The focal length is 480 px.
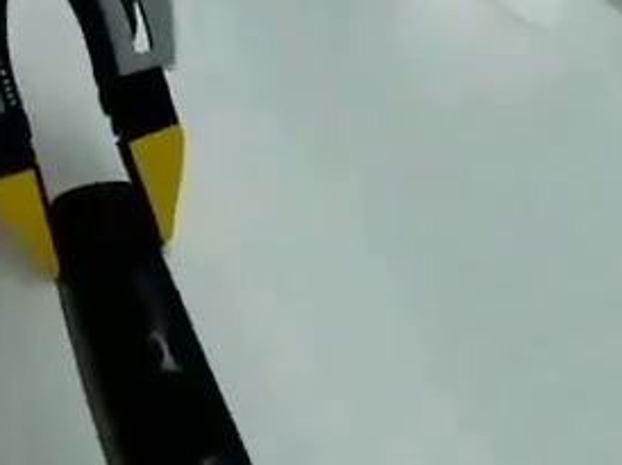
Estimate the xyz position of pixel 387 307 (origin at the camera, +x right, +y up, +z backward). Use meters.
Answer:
(0.031, -0.030, -0.192)

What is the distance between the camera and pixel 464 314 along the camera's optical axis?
0.649 feet

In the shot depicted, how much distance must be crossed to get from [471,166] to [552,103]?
15.8cm

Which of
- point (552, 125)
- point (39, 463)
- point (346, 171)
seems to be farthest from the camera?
point (552, 125)

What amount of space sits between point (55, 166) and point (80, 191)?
4.0 centimetres

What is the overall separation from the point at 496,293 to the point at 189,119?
0.573 ft

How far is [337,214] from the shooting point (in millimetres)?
218

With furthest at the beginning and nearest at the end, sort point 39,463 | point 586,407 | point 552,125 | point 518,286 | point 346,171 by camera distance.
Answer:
point 552,125
point 346,171
point 518,286
point 586,407
point 39,463

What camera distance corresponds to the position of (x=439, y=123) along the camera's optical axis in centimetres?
28.5

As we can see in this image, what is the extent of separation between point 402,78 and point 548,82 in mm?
167

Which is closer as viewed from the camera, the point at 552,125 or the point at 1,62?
the point at 1,62

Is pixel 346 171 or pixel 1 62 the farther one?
pixel 346 171

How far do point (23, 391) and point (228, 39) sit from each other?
0.838ft

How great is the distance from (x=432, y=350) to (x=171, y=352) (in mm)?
101

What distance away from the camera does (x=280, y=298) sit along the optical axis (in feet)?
0.603

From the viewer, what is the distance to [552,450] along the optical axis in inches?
6.53

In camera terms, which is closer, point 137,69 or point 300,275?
point 137,69

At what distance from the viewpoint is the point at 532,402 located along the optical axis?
178 millimetres

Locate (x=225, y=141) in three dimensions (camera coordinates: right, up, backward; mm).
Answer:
(-41, 46, -236)

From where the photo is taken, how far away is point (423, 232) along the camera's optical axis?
0.223m

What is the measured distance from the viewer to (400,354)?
0.588 feet

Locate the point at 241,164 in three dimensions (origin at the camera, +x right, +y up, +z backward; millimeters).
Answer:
(-32, 33, -227)

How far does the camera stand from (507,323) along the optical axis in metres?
0.200
